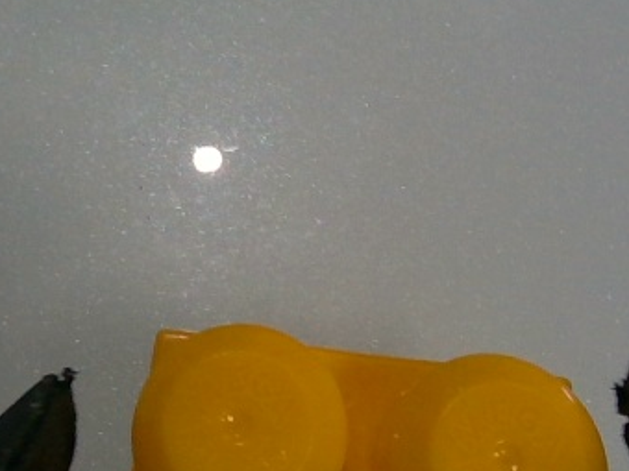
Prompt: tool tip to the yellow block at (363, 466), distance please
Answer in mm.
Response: 14 millimetres

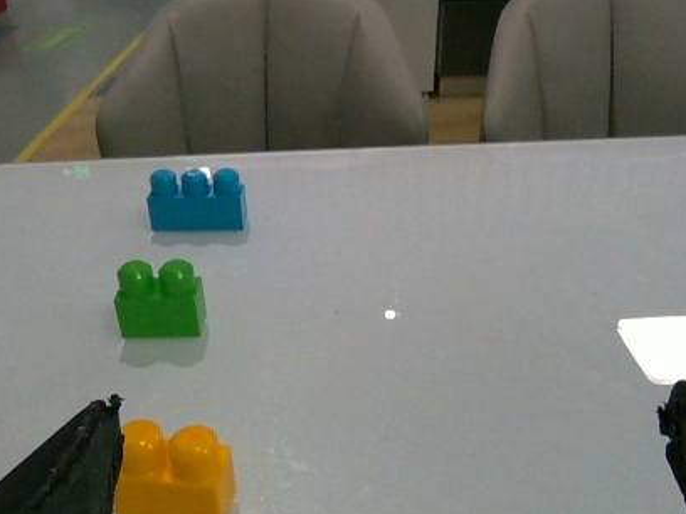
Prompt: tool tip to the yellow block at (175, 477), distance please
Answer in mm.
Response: 295 millimetres

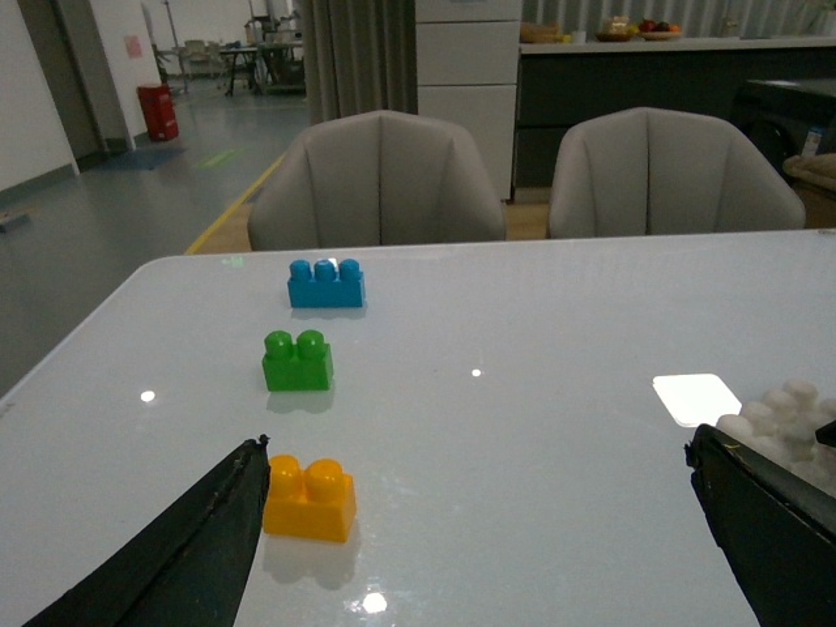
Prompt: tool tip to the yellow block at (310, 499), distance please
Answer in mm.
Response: 295 millimetres

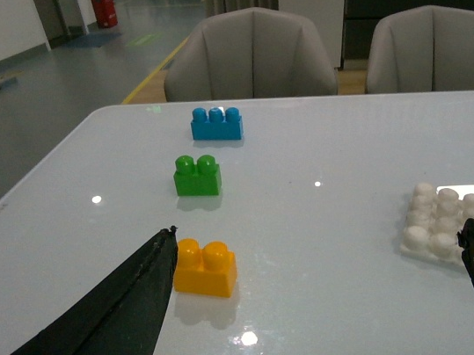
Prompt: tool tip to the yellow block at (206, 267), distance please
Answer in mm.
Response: 295 millimetres

